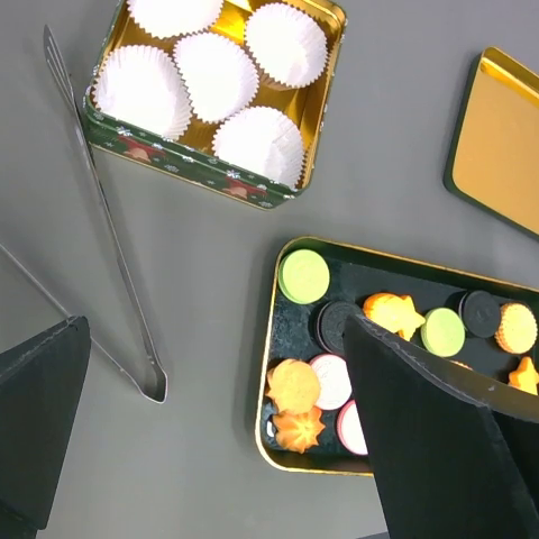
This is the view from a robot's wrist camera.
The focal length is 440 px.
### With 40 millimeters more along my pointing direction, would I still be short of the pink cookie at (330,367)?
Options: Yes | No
Yes

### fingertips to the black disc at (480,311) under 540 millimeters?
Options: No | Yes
Yes

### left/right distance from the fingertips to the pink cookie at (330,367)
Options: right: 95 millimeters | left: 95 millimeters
right: 95 millimeters

